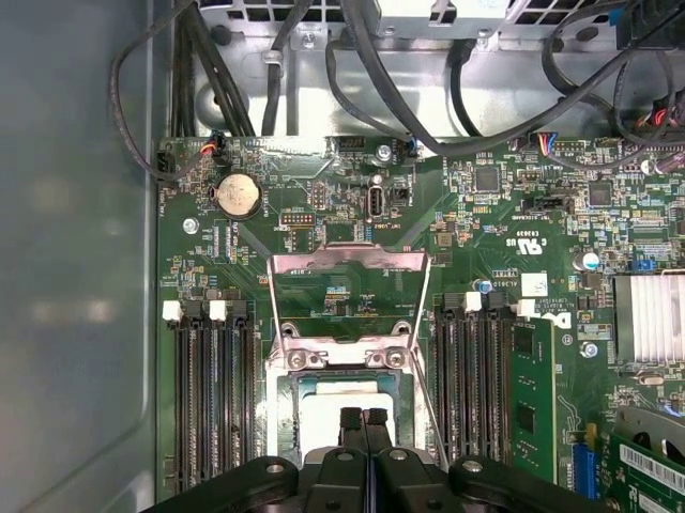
(1) Does a 0.5 inches opening suffice to grasp the coin battery across its width?
Solution: Nope.
(2) Say how far the green motherboard @ column 320, row 202 is from the cpu cover @ column 349, row 255.
Solution: 1.3 inches.
(3) Depth estimate for the green motherboard, please.
Solution: 8.2 inches.
